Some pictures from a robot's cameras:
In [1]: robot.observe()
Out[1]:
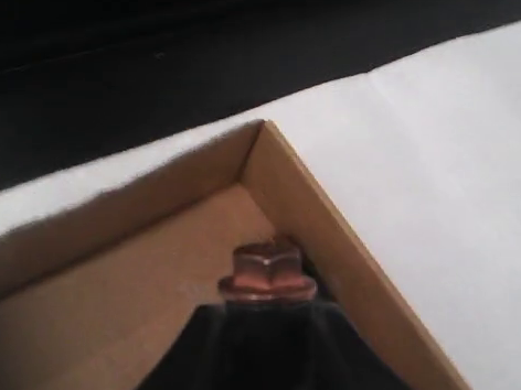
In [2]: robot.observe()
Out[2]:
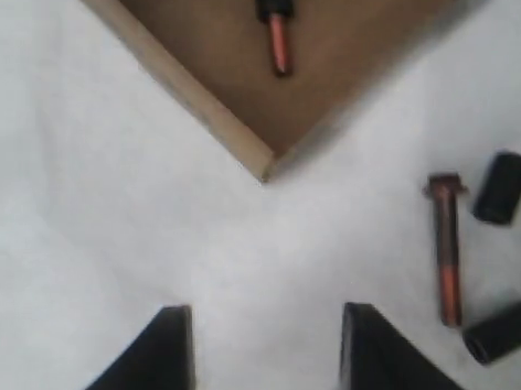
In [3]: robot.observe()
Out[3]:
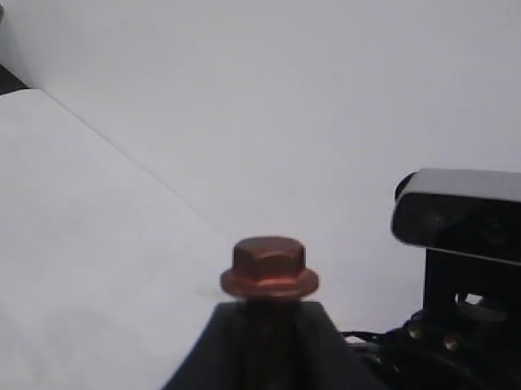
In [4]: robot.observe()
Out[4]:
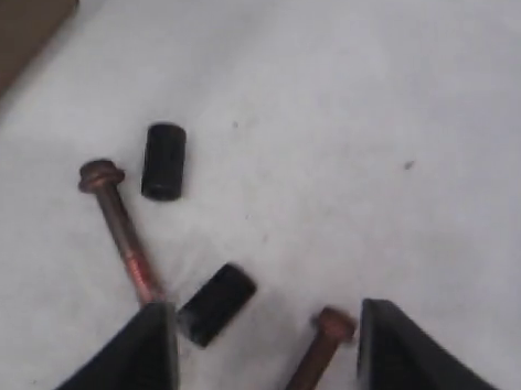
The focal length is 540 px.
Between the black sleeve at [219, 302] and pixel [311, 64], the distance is 12.8 centimetres.
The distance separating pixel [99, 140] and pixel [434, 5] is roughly 18.5 centimetres.
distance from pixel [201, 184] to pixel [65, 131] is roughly 6.4 centimetres
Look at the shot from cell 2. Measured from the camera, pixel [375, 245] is 25.6 centimetres away.
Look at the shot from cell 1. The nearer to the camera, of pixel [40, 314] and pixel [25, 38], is pixel [40, 314].
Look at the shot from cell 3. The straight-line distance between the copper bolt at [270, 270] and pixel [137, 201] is 58.5 centimetres.
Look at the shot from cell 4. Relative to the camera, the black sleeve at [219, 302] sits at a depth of 20.1 centimetres.
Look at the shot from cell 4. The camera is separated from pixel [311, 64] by 26.5 centimetres.
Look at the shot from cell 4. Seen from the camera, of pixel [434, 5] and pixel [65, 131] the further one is pixel [434, 5].
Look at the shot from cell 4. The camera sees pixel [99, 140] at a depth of 23.9 centimetres.
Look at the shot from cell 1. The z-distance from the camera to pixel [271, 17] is 46.9 centimetres.
